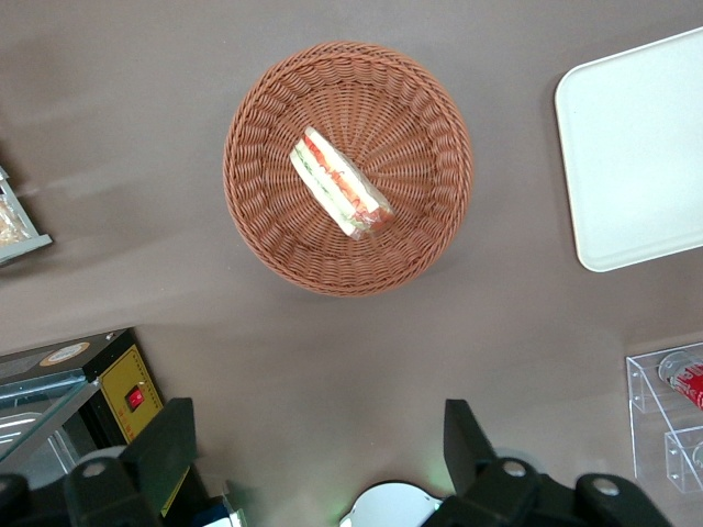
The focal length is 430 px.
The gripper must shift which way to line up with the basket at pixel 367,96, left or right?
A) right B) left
A
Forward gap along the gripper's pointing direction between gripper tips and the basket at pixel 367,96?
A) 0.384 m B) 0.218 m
A
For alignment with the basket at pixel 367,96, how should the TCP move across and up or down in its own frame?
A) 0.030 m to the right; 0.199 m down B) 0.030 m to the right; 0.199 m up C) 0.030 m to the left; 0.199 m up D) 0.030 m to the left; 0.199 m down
B
